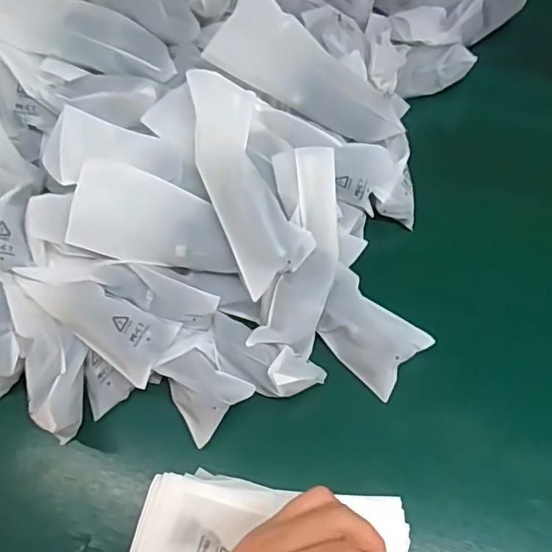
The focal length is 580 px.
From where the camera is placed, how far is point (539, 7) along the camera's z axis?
0.570 m

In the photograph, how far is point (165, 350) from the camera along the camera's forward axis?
1.348 ft

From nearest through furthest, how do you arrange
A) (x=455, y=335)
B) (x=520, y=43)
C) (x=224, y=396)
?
(x=224, y=396), (x=455, y=335), (x=520, y=43)

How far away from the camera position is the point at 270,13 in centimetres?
42.8

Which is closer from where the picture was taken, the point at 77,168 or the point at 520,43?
the point at 77,168

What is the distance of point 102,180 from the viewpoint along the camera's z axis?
0.405m

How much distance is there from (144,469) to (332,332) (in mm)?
170

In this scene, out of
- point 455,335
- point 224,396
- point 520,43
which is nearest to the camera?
point 224,396

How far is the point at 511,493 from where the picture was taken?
1.234 feet

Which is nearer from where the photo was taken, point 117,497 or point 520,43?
point 117,497

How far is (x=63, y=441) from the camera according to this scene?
426 mm

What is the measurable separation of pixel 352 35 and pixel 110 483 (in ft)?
1.294

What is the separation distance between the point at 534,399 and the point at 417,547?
138 millimetres

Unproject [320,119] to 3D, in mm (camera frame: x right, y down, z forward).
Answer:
(36, -118, 467)

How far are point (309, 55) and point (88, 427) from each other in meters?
0.319

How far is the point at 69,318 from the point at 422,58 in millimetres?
360

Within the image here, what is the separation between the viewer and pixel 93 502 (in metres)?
0.403

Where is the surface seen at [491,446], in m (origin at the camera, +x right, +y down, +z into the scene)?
(0.157, 0.125, 0.395)

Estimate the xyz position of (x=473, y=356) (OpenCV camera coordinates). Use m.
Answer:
(0.153, 0.064, 0.429)

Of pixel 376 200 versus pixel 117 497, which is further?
pixel 376 200

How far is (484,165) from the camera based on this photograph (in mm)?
512

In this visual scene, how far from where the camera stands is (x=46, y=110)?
461 millimetres

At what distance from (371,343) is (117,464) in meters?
0.205
